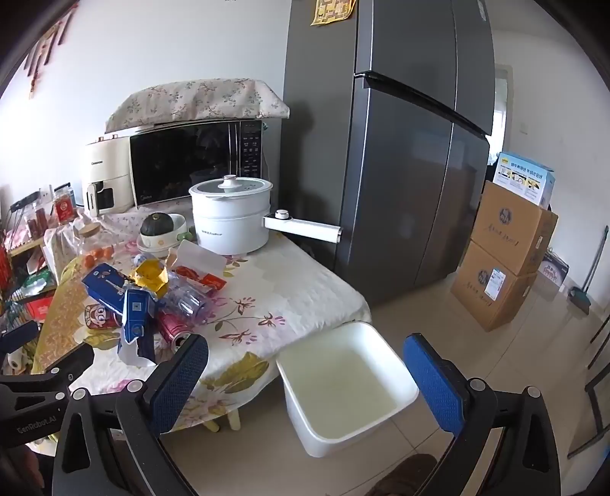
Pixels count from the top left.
From this vantage point, how far off is the surface at [158, 328]? Use mm.
329mm from the camera.
Which one is more distant from the lens: the surface at [394, 176] or the surface at [427, 235]?
The surface at [427, 235] is more distant.
Which is farther from the spot the photo was taken from, the surface at [241, 428] or the surface at [491, 349]?
Probably the surface at [491, 349].
From where this photo was taken, how far away is the surface at [241, 345]? Use mm.
Its depth is about 364mm.
What distance separates the surface at [154, 243] from the camera? Use mm.
543mm from the camera.
Give an estimate of the distance between the surface at [241, 345] and the surface at [491, 349]. Use mm.
I get 983mm.
